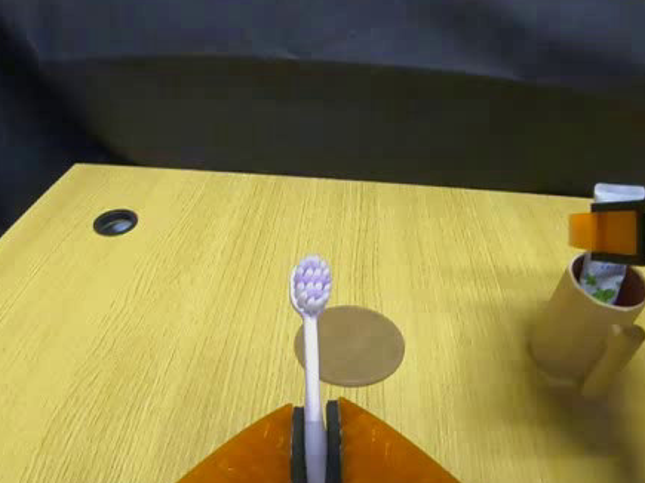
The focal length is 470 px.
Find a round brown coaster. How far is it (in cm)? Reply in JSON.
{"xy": [359, 337], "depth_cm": 37.5}
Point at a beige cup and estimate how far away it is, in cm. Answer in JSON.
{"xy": [583, 337], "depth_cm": 30.8}
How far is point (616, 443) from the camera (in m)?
0.270
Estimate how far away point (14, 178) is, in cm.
60.6
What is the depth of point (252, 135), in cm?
59.6
